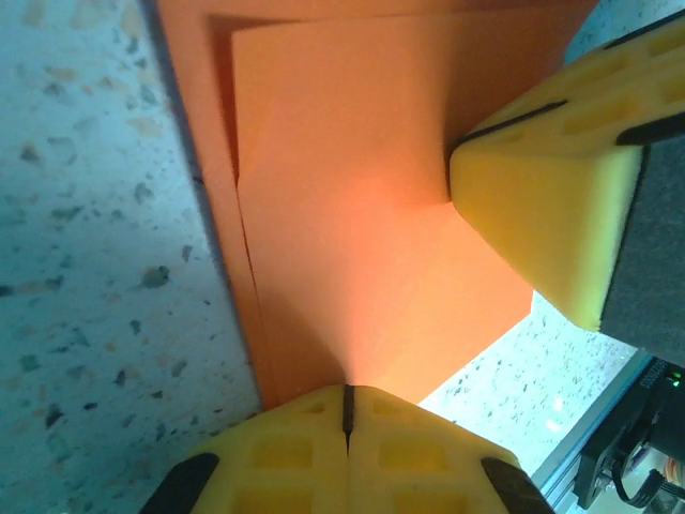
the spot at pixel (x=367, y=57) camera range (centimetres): 7
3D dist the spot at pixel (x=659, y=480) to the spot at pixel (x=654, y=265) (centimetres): 28
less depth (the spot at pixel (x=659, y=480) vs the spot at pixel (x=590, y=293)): spot at pixel (x=590, y=293)
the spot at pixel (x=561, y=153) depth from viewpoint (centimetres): 6
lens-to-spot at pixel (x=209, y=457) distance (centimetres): 6
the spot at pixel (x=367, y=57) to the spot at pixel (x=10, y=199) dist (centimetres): 5
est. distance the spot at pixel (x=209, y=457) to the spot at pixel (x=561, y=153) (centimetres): 7
